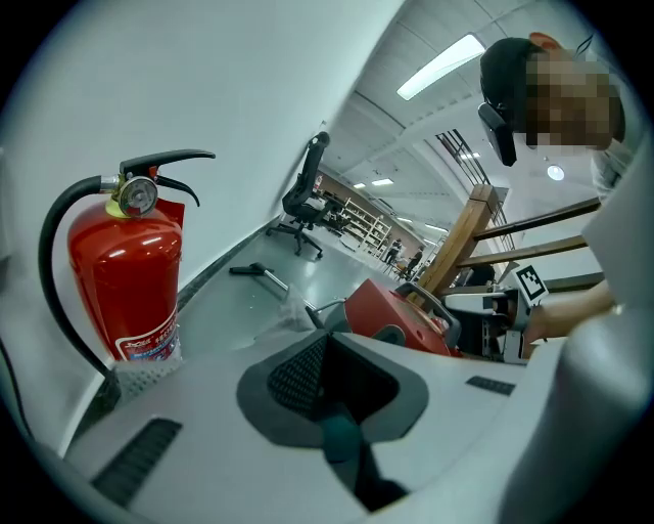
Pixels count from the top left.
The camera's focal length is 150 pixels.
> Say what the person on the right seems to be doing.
Operating a hand-held gripper device
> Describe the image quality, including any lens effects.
Fairly clear, with fisheye distortion and dark corners
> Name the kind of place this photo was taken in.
A large indoor office or workshop space
> Tell me which of the vacuum at pixel (404, 321) and the spot at pixel (237, 186) is more distant from the lens.
spot at pixel (237, 186)
